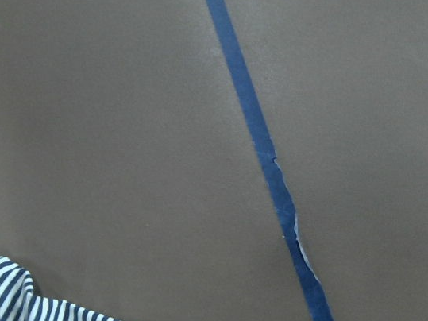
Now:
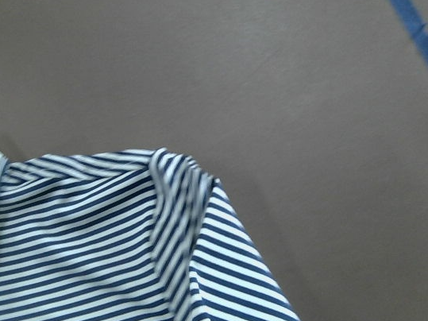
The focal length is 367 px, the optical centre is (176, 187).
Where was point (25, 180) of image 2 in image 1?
out of view
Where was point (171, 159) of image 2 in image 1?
[7, 274]
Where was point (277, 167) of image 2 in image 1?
[117, 290]
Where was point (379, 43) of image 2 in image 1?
[229, 171]
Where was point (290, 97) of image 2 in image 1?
[138, 216]
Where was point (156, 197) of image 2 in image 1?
out of view
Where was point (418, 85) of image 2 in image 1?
[259, 223]
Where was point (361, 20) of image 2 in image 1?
[215, 143]
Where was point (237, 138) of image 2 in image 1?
[82, 253]
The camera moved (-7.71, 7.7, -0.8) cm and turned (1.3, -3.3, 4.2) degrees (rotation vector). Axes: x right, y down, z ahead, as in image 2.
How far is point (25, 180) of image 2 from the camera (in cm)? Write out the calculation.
Same point in image 1: out of view, so can't triangulate
Depth ≈ 25.1 cm
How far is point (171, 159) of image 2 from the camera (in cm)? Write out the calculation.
Same point in image 1: (7, 274)
Lens distortion: small
With the camera's turn undone = (7, 274) rotated by (-1.3, 3.3, -4.2) degrees = (38, 292)
Disparity in x = 38 - 171 = -133 px
Pixels from centre = 38 - 176 = -138 px
Depth = (focal length · move right - pixels from centre · move ahead) / disparity = (367 · (-7.71) - (-138) · (-0.8)) / (-133) = (-2829.57 - 110.4) / (-133) = -2939.97 / (-133) = 22.1 cm
